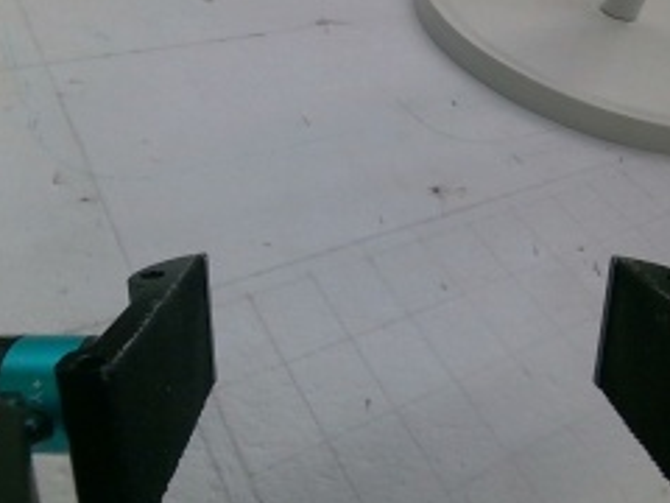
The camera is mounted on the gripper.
1. What is the Euclidean distance between point x=431, y=4 and point x=154, y=373 in metres? Return JSON.
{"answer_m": 0.262}
2. How far is it from point x=308, y=76 over to point x=101, y=205 in metres? Return JSON.
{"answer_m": 0.107}
3. Estimate depth: point x=101, y=205. I need it in metres. Return JSON.
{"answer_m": 0.190}
4. What is the distance between the camera and point x=431, y=4 in metres? Return JSON.
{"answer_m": 0.293}
